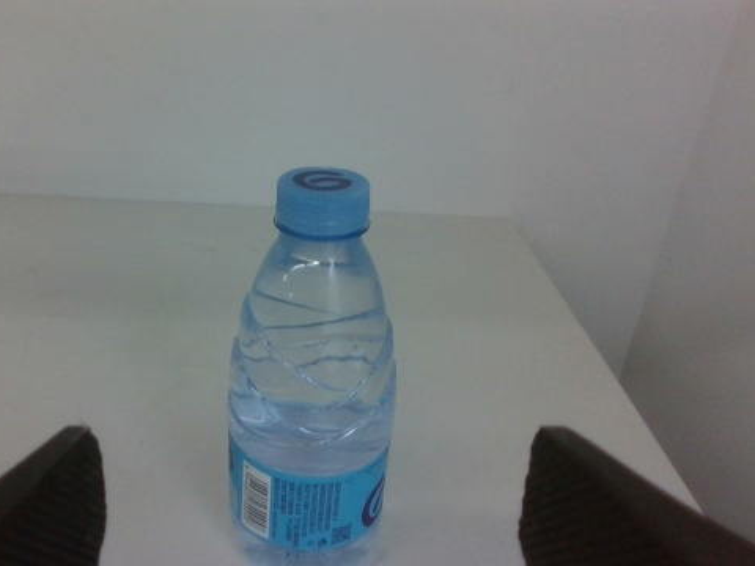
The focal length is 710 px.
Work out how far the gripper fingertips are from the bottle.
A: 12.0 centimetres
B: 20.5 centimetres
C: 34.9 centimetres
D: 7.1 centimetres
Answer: A
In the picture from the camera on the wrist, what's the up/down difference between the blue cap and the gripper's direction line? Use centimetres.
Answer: 1.5 centimetres up
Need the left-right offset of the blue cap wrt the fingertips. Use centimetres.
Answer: 0.6 centimetres right
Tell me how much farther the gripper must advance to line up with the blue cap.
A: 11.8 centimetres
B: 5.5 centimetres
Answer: A
